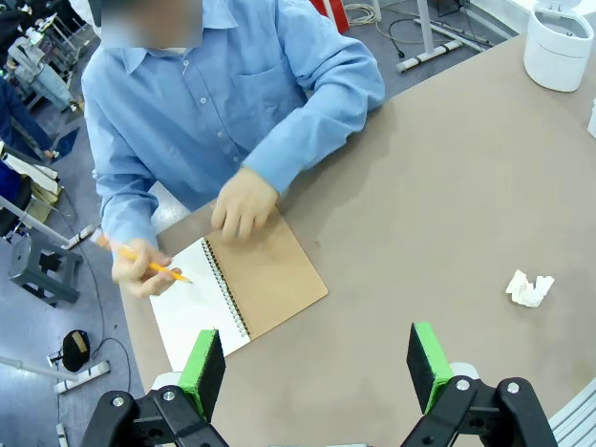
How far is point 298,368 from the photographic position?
0.454 meters

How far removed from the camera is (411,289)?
45.7 cm

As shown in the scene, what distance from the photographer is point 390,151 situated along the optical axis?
568mm

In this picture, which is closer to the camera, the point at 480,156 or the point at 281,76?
the point at 480,156

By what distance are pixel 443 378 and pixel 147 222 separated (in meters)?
0.588

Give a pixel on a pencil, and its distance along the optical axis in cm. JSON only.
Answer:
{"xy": [151, 264], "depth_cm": 51.0}

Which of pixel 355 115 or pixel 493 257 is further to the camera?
pixel 355 115

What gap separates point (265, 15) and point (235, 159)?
0.279m

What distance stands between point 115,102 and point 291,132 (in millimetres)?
321

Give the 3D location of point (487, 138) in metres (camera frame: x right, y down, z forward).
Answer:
(0.327, -0.148, 0.523)

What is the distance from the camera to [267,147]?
0.501 metres

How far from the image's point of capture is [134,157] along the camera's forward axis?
1.996ft

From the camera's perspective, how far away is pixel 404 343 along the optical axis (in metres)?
0.427

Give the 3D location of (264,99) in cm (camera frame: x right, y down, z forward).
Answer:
(-6.1, -22.2, 59.3)

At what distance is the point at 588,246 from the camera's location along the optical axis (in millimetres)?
389

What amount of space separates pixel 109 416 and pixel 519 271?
47.1 centimetres

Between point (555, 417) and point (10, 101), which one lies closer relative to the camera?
point (555, 417)

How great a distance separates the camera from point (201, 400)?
10.2cm
